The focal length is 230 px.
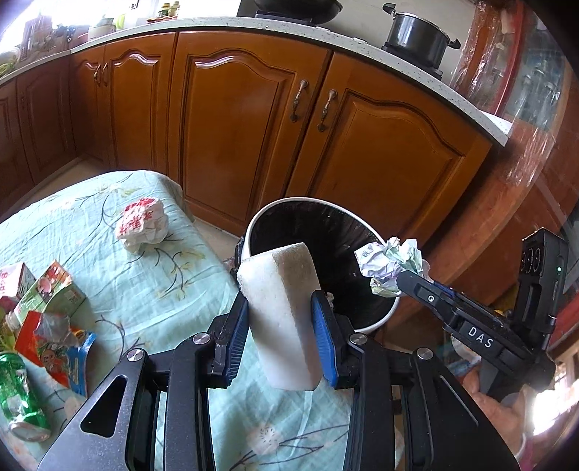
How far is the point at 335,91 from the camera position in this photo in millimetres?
431

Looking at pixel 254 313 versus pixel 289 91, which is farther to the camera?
pixel 289 91

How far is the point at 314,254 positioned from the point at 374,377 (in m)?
0.310

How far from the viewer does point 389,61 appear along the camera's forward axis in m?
0.326

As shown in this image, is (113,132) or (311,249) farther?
(113,132)

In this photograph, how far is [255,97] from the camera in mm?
491

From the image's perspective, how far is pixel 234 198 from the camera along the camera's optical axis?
72.0 centimetres

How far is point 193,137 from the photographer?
617mm

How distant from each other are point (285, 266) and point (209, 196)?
2.355 ft

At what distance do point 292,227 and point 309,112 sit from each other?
0.322 m

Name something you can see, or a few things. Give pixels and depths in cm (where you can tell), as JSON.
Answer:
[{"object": "crushed green can", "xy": [20, 399]}, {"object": "white-rimmed trash bin", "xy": [253, 233], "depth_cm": 24.6}, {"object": "pale green floral cloth", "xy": [150, 292], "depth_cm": 18.7}, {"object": "green carton", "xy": [51, 292]}, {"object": "white sponge block", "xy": [283, 314], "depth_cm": 10.0}]

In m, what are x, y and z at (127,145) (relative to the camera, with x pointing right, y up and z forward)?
(-0.671, 0.380, 0.714)

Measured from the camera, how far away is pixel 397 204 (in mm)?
557

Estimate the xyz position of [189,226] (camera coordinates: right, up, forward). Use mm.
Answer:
(-124, 11, 262)

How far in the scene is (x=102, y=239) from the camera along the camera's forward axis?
204 millimetres

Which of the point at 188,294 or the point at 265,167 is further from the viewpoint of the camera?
the point at 265,167

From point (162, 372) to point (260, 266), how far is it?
0.062 metres

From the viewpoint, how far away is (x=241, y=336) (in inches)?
3.58
